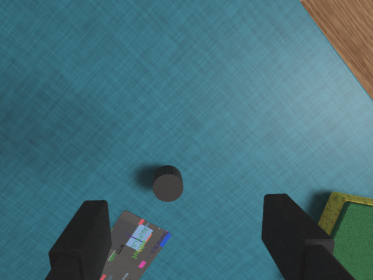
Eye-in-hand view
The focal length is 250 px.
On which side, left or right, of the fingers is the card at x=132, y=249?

That's left.

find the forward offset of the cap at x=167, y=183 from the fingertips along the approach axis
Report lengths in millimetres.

97 mm forward.

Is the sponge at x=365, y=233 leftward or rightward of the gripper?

The answer is right.

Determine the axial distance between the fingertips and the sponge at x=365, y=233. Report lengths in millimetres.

Estimated 100 mm.

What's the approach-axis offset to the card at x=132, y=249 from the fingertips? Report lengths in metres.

About 0.118 m along the axis.

